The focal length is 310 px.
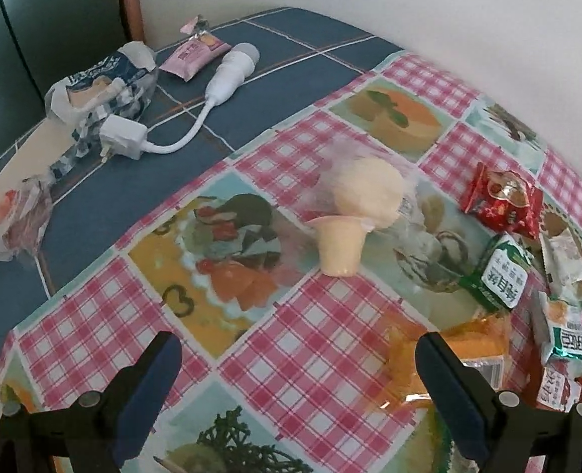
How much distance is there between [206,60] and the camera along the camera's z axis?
13.61 inches

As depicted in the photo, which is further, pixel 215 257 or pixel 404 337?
pixel 215 257

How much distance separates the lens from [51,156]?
27.6 cm

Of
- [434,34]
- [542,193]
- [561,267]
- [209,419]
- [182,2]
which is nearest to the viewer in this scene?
[209,419]

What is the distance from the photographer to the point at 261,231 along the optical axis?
0.781 ft

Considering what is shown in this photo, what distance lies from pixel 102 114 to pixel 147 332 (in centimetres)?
20.8

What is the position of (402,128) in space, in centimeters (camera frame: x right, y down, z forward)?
(12.3, -12.1, 31.2)

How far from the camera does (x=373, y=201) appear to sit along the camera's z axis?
210mm

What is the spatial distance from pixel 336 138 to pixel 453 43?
0.988ft

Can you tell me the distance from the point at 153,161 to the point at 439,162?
0.286m

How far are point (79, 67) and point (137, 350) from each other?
127.9cm

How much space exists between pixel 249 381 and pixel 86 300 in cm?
14.3

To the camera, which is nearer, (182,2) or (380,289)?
(380,289)

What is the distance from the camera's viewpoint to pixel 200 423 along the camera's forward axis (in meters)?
0.164

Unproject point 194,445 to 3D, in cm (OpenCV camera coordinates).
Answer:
(-6.2, 13.1, 15.6)

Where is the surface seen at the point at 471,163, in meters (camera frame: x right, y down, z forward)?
(0.197, -0.082, 0.291)

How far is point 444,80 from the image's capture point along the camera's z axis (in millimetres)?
349

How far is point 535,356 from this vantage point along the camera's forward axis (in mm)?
173

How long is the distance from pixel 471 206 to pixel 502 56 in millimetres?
286

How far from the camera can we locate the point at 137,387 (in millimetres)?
72

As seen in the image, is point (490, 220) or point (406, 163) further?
point (406, 163)

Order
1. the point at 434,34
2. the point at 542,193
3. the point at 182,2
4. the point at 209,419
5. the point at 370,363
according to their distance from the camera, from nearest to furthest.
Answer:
the point at 209,419, the point at 370,363, the point at 542,193, the point at 434,34, the point at 182,2

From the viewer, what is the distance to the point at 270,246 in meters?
0.232
